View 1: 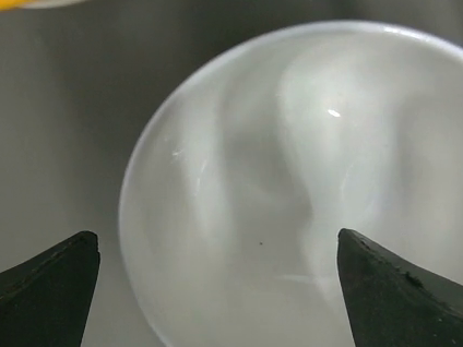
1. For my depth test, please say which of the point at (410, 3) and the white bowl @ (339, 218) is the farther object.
white bowl @ (339, 218)
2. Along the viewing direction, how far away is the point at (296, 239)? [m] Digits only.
0.184
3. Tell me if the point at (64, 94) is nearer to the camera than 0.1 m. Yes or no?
No
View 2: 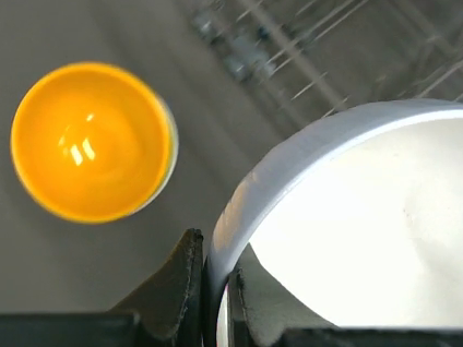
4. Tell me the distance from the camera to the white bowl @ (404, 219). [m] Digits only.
0.165
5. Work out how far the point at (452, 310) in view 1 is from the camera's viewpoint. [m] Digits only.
0.080
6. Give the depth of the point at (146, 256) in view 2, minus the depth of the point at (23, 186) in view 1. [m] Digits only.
0.190
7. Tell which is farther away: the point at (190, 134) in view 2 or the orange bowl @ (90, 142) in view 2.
point at (190, 134) in view 2
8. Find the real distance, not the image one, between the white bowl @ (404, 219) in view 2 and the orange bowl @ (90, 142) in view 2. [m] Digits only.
0.240
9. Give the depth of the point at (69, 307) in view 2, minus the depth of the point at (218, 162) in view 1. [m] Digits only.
0.205
